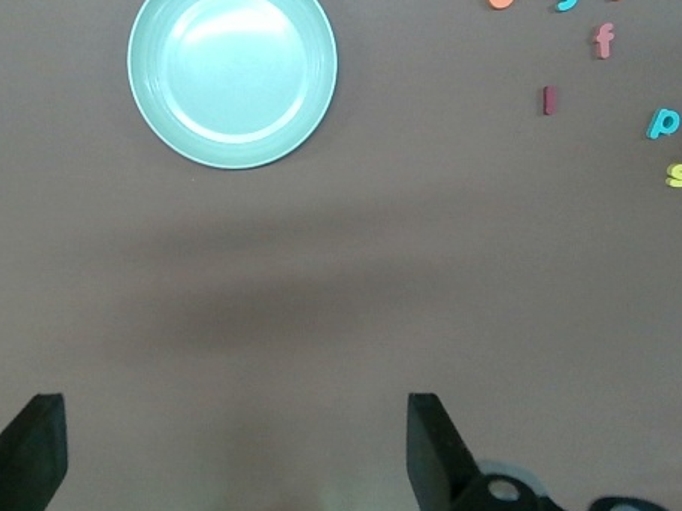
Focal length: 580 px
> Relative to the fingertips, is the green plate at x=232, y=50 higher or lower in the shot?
higher
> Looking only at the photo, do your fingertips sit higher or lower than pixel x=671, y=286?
lower
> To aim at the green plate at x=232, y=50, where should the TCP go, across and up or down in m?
0.032 m left, 0.160 m up
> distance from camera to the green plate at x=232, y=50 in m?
0.560 m
